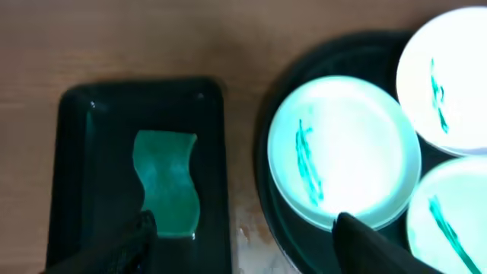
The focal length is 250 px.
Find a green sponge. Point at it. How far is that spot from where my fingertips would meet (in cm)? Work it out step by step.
Where the fingertips would meet: pixel (242, 224), depth ≈ 9.5 cm
Green sponge: pixel (167, 183), depth ≈ 27.8 cm
Ahead = object depth - fingertip depth = 27.8 - 9.5 = 18.3 cm
Right of the fingertips ≈ -8.6 cm
Down from the fingertips ≈ 1.8 cm
Total distance = √(ahead² + right² + down²) = √(18.3² + (-8.6)² + 1.8²) = 20.3 cm
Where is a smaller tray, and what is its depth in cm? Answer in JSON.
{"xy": [76, 152], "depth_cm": 29.7}
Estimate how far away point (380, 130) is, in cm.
31.6
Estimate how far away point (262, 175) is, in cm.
29.7
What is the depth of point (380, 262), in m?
0.067
